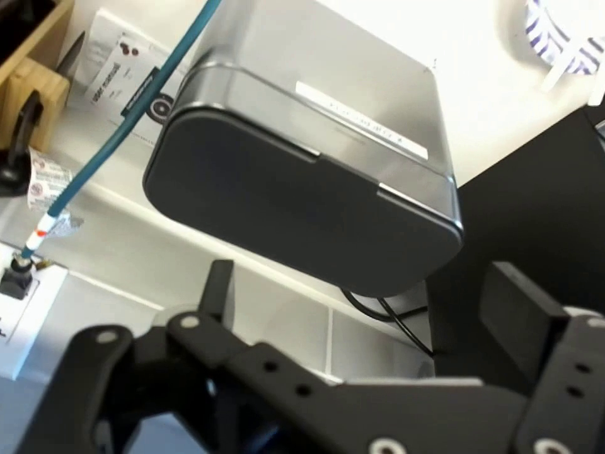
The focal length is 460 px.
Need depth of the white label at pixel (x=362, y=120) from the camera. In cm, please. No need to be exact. Looks like 36 cm.
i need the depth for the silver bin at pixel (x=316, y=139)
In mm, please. Estimated at 312 mm.
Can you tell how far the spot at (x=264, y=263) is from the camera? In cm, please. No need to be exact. 59 cm or so.
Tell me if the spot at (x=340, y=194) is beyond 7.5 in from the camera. Yes.
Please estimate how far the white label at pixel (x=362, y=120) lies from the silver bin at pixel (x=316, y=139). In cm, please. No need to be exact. About 6 cm apart.
